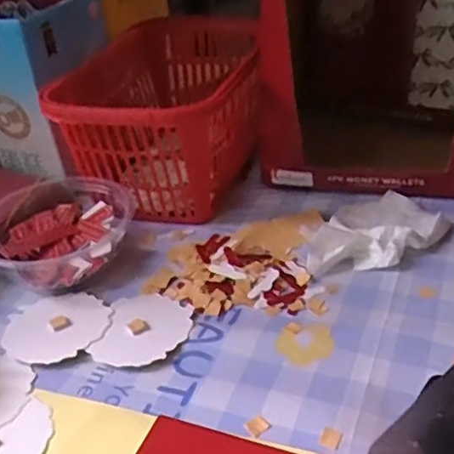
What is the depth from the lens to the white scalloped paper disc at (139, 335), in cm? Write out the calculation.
Opposite edges: (86, 351), (192, 309)
True size across the view ≈ 7.6 cm
Size in the image = √((192 - 86)² + (351 - 309)²) = 114 px
Focal length ≈ 600 px
Distance from the camera = focal length × true size / size in the image = 600 × 7.6 / 114 = 40.0 cm
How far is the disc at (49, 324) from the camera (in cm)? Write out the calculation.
Opposite edges: (2, 347), (111, 309)
True size across the view ≈ 7.8 cm
Size in the image = √((111 - 2)² + (347 - 309)²) = 115 px
Distance from the camera = focal length × true size / size in the image = 600 × 7.8 / 115 = 40.7 cm
